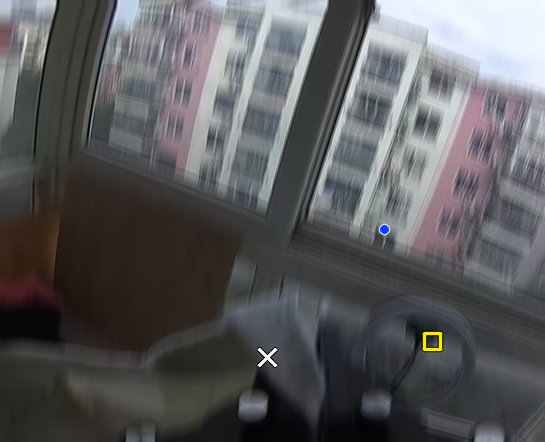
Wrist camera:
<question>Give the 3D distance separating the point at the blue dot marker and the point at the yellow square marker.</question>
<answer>0.27 metres.</answer>
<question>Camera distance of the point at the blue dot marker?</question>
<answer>0.77 metres.</answer>
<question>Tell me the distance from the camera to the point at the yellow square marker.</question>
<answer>0.71 metres.</answer>
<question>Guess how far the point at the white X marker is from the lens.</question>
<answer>0.10 metres.</answer>
